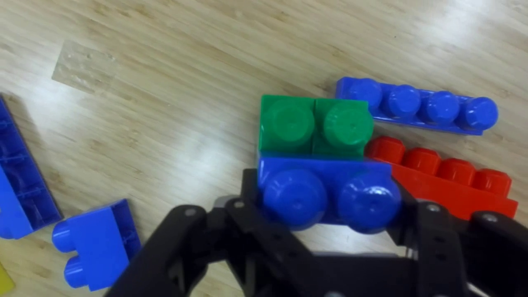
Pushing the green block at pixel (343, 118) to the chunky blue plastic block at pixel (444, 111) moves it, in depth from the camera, farther
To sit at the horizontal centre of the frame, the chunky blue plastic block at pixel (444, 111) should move left.
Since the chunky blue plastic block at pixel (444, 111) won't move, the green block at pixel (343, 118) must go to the right in the image to meet it.
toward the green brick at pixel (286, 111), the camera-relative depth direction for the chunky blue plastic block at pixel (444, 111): closer
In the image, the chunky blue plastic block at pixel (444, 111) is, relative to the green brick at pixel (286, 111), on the right.
